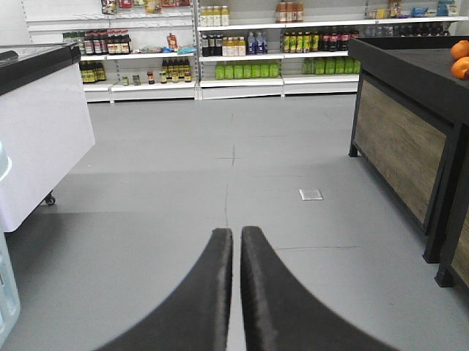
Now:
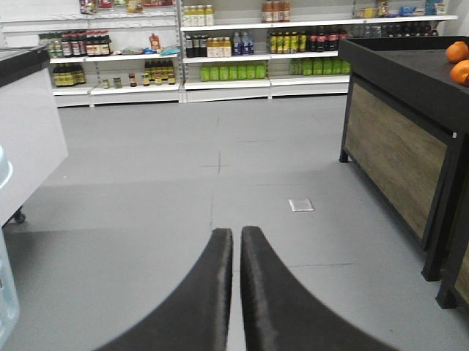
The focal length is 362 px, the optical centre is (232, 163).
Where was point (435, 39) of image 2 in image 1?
[443, 39]
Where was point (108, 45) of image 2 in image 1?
[127, 44]
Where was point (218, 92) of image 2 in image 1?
[232, 90]
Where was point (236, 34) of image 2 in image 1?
[250, 33]
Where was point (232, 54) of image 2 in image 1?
[246, 53]
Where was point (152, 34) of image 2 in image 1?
[170, 34]
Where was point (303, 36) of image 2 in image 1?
[316, 36]
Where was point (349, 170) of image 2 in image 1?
[357, 163]
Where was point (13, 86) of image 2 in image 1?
[51, 78]
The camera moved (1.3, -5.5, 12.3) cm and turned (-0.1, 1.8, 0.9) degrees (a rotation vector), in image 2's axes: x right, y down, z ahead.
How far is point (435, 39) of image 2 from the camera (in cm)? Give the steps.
Same point in image 1: (443, 39)
Lens distortion: small
Without the rotation = (443, 39) rotated by (0.1, -1.8, -0.9) degrees = (426, 37)
Shift in x = 426 − 435 = -9 px, too small to triangulate
Estimated depth ≈ 208.7 cm
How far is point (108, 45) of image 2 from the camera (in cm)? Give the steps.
Same point in image 1: (127, 44)
Lens distortion: small
Without the rotation = (127, 44) rotated by (0.1, -1.8, -0.9) degrees = (113, 44)
Shift in x = 113 − 108 = 5 px, too small to triangulate
Estimated depth ≈ 369.6 cm
